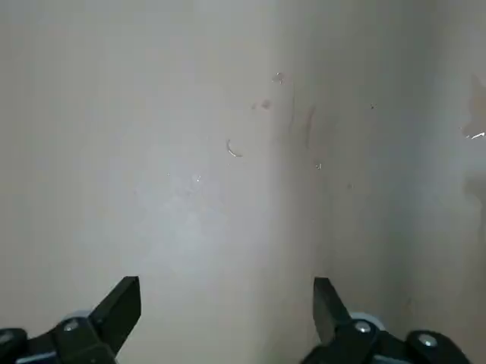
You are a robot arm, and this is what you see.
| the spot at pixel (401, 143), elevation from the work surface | 0.0 centimetres |
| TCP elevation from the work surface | 40.5 centimetres |
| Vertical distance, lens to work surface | 55.0 centimetres |
